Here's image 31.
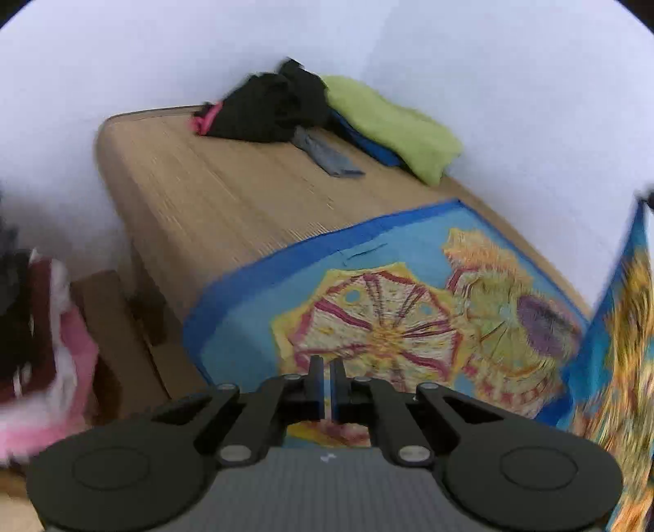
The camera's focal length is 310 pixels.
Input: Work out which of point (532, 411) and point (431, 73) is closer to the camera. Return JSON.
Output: {"estimate": "point (532, 411)"}
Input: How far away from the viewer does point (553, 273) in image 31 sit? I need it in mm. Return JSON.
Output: {"estimate_mm": 678}
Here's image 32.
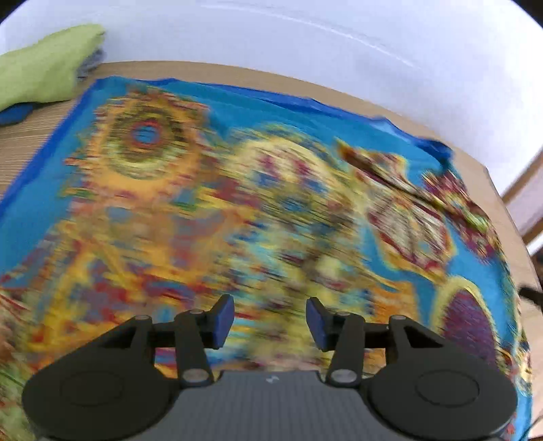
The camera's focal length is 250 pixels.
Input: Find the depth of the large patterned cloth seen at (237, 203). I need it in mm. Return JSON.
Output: {"estimate_mm": 288}
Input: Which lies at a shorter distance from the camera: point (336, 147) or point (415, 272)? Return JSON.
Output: {"estimate": "point (415, 272)"}
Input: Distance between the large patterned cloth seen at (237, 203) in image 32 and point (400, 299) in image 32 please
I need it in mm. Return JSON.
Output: {"estimate_mm": 226}
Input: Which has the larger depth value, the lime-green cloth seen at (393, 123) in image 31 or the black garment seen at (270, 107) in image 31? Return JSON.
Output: {"estimate": "lime-green cloth"}
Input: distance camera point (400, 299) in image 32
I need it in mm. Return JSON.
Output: {"estimate_mm": 277}
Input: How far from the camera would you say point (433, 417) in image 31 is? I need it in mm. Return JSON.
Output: {"estimate_mm": 77}
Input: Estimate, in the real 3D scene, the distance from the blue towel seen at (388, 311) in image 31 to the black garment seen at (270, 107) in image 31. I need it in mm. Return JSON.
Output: {"estimate_mm": 439}
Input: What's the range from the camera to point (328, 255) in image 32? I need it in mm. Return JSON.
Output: {"estimate_mm": 281}
